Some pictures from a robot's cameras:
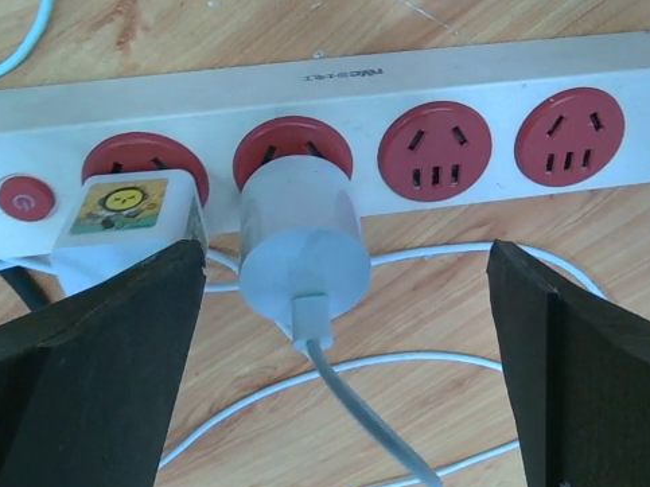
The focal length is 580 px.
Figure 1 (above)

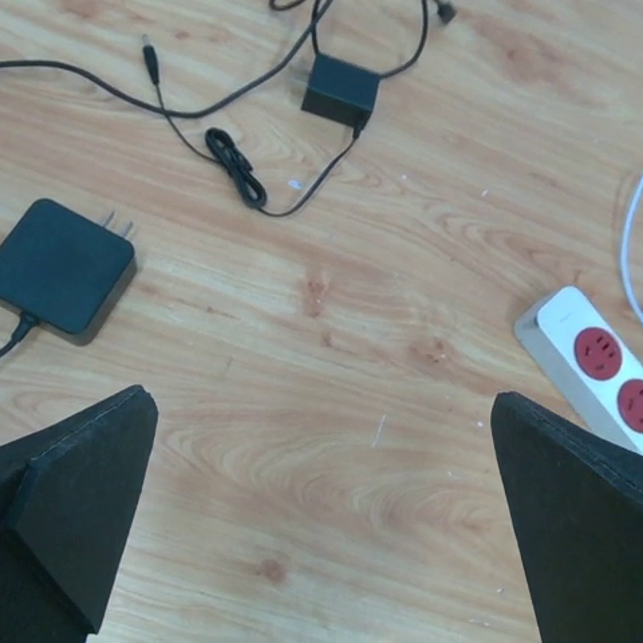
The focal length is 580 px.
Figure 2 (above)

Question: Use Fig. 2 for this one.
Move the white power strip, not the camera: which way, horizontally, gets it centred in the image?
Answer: Left.

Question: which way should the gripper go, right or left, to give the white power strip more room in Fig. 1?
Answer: Right.

